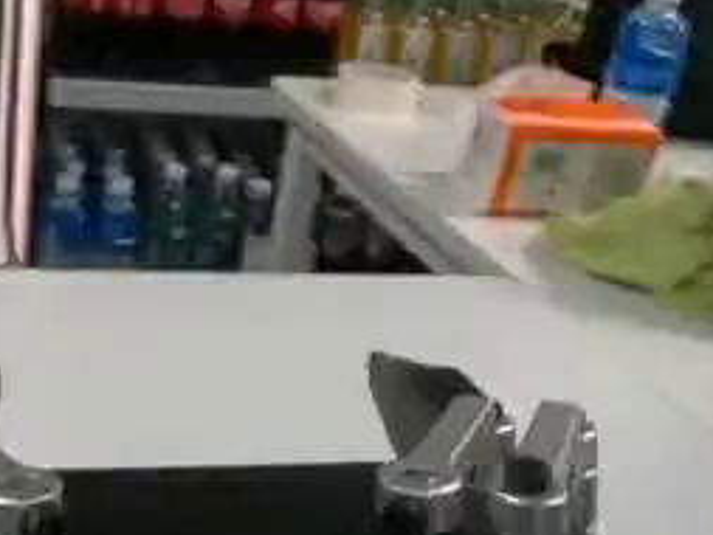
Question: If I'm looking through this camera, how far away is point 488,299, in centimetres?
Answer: 67.5

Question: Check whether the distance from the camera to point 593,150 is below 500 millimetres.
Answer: no

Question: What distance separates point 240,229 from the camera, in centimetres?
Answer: 144.6

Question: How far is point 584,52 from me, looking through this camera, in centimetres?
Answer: 129.8

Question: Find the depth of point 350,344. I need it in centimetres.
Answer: 57.0

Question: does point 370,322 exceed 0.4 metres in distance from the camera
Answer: yes

